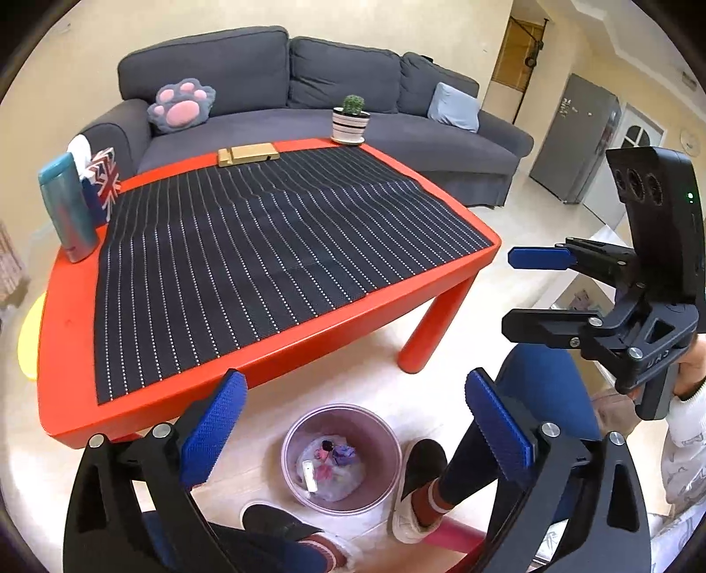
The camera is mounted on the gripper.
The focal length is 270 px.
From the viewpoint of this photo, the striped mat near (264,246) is 31.4 cm away.
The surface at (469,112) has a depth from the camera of 138.9 cm.
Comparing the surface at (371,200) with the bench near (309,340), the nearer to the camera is the bench near (309,340).
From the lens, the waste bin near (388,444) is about 45.4 cm away.
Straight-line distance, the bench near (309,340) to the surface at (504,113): 369.7 cm.
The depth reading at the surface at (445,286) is 35.9 cm.
